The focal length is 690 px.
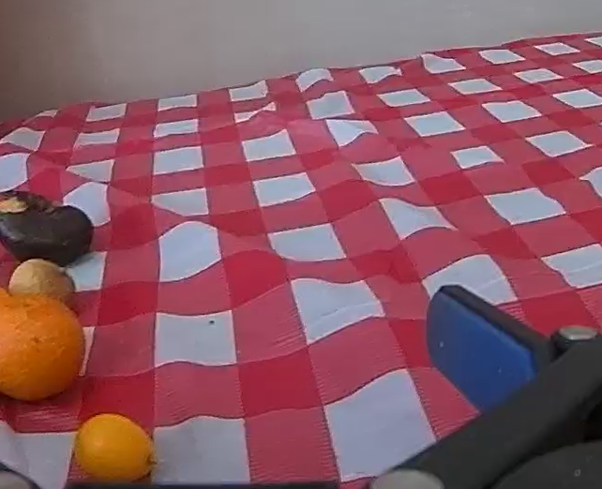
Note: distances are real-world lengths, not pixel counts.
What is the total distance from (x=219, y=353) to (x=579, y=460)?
196 millimetres

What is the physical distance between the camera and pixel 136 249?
326 mm

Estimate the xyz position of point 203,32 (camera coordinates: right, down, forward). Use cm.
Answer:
(-7.9, -17.5, 55.3)

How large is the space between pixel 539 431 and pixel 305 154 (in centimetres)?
34.8

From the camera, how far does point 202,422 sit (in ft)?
0.723

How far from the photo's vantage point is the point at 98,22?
0.533 metres

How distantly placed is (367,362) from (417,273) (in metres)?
0.068

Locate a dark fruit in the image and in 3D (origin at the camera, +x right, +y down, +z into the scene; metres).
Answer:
[41,227], at (-0.118, -0.006, 0.306)

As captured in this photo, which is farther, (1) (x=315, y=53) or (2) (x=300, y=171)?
(1) (x=315, y=53)

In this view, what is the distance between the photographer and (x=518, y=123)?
426mm

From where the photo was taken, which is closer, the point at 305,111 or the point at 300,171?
the point at 300,171

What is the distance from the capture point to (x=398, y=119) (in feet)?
1.477

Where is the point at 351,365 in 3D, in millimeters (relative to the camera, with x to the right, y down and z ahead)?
(17, 41, 234)

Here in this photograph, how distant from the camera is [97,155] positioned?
1.432 feet

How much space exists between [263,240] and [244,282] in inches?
1.79

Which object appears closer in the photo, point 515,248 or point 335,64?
point 515,248

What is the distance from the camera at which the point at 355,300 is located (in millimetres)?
261

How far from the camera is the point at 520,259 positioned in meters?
0.284
